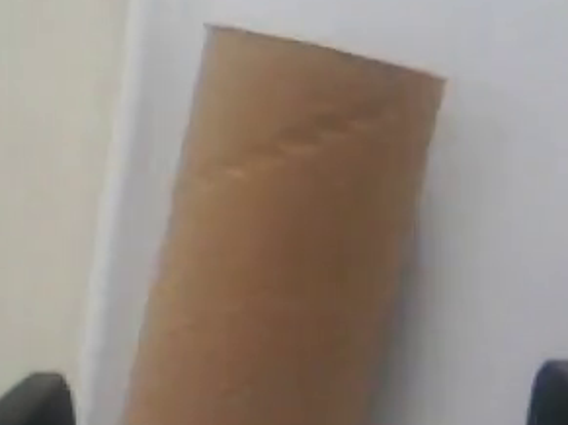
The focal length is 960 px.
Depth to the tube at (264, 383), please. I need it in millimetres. 162 mm
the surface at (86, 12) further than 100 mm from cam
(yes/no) yes
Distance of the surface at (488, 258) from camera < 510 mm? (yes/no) yes
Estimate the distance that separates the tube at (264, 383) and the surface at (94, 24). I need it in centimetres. 14.2 cm
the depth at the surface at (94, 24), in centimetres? 26.8 cm
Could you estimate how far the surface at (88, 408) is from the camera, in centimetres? 26.7 cm
